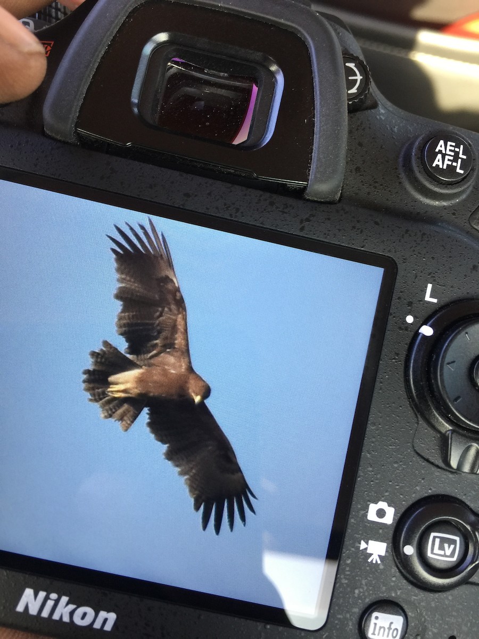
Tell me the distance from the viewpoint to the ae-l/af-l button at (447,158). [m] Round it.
0.12 m.

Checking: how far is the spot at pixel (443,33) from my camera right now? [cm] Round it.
14 cm.

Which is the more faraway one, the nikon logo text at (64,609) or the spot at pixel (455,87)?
The spot at pixel (455,87).

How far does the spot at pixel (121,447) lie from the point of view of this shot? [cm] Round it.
12 cm.

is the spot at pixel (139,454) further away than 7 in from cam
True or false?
False.

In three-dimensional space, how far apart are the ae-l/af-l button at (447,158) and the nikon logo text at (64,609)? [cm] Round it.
8 cm.

